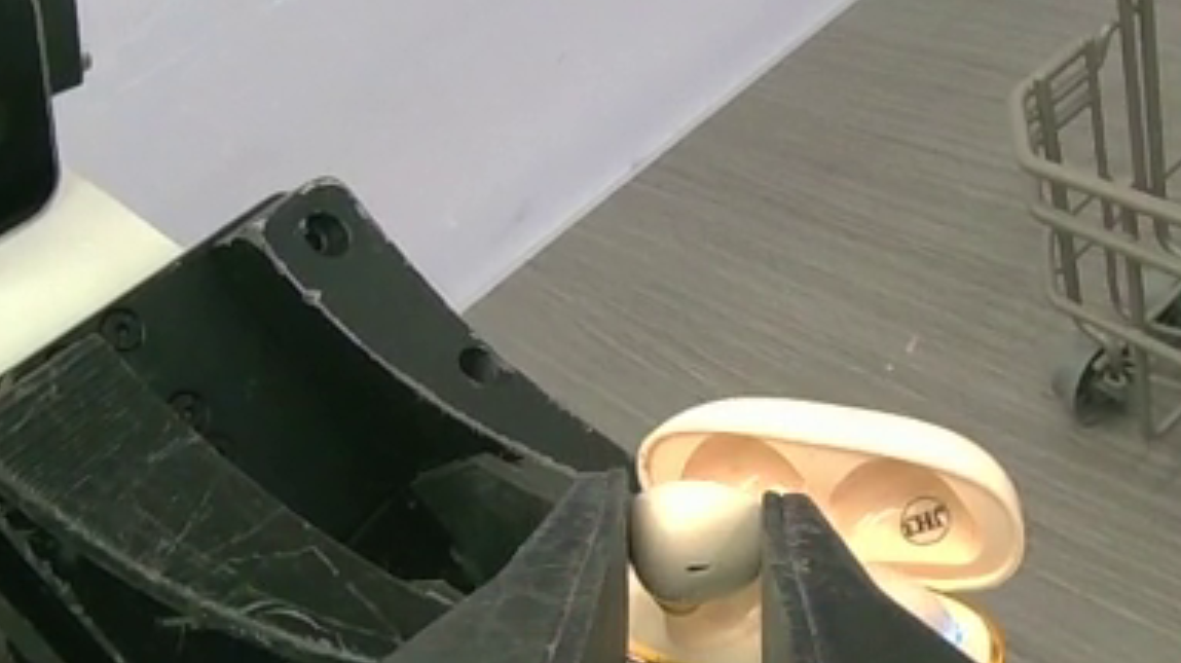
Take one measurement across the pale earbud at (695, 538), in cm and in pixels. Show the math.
Actual size ≈ 1.5 cm
Endpoints: (695, 482), (695, 605)
Size in the image = 605 − 482 = 123 px
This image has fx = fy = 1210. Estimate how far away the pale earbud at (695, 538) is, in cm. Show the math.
Distance = focal length × actual size ÷ size in the image = 1210 × 1.5 ÷ 123 = 14.8 cm
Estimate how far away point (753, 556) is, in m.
0.147
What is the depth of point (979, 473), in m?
0.153
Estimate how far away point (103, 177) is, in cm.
59.4
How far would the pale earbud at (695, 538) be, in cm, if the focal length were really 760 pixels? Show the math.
Distance = focal length × actual size ÷ size in the image = 760 × 1.5 ÷ 123 = 9.3 cm
